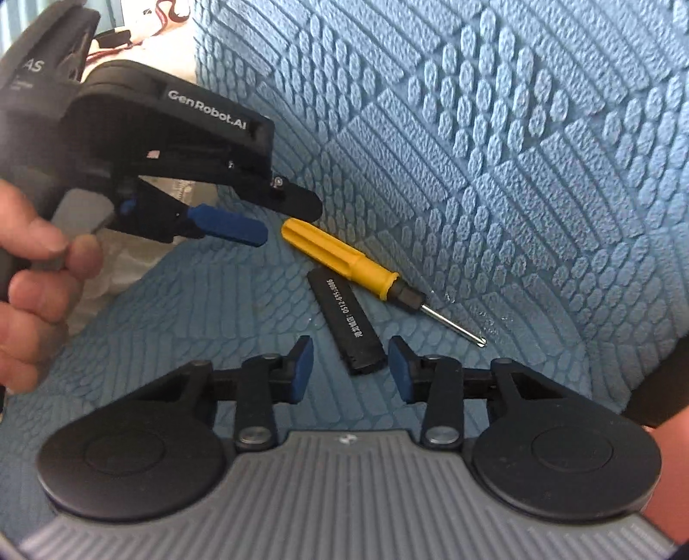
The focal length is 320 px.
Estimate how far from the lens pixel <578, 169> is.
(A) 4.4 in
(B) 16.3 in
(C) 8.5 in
A

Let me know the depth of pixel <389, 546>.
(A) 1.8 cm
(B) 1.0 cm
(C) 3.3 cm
C

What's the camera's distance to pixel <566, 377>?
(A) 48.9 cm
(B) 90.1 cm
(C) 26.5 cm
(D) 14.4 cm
D

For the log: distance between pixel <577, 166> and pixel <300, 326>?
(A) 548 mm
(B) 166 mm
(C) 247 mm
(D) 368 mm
B

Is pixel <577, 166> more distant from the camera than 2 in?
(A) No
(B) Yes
B

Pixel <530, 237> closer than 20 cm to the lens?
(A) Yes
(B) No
A

